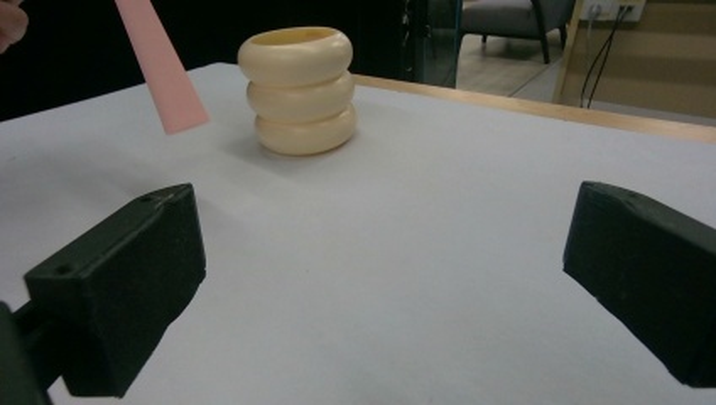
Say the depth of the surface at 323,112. 32.5cm
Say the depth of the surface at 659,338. 6.9cm
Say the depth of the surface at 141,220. 7.0cm
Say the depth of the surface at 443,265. 21.9cm
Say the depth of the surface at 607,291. 8.0cm
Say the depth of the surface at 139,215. 7.2cm
